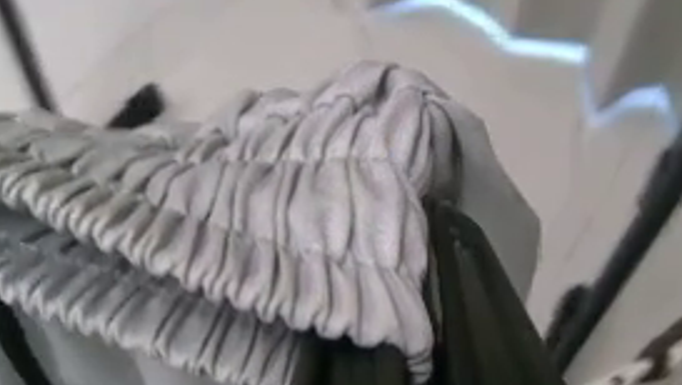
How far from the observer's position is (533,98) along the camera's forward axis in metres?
1.34

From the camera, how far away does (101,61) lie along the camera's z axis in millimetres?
1351

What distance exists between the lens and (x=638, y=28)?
119.8cm

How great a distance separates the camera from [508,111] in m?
1.32

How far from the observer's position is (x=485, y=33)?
4.677 feet

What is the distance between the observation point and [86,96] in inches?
51.36

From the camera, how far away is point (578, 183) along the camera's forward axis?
1240mm

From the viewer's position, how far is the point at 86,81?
4.352 ft
